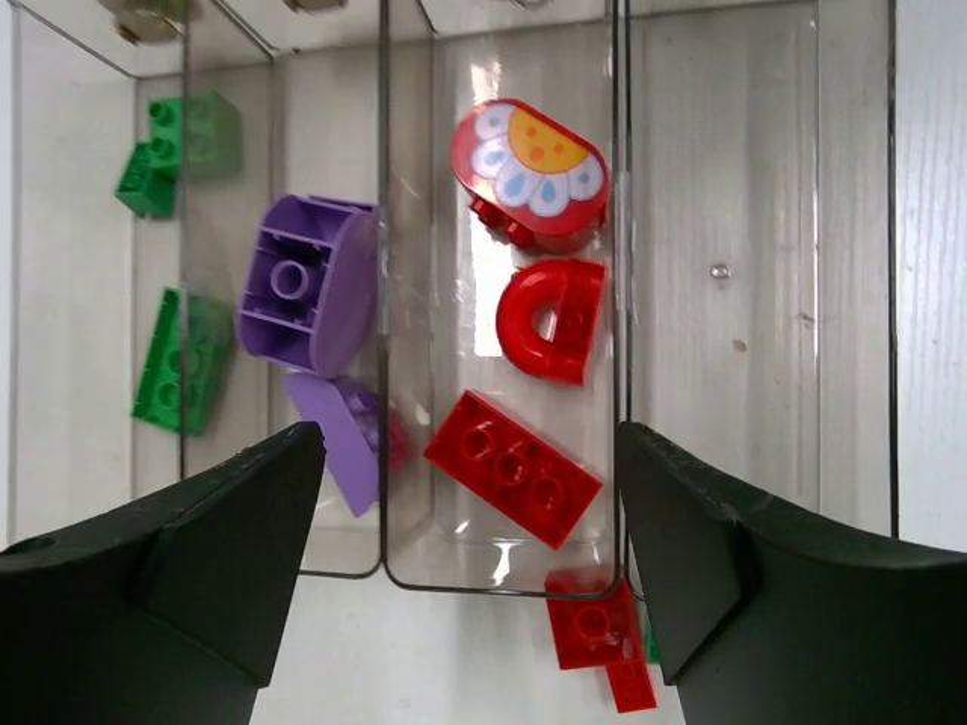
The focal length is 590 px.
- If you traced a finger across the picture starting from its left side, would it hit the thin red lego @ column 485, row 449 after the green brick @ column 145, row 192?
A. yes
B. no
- A.
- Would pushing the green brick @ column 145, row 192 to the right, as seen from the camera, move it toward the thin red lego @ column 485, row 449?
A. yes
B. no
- A.
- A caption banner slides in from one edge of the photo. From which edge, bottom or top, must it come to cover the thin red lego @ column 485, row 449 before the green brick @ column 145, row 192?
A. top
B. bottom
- B.
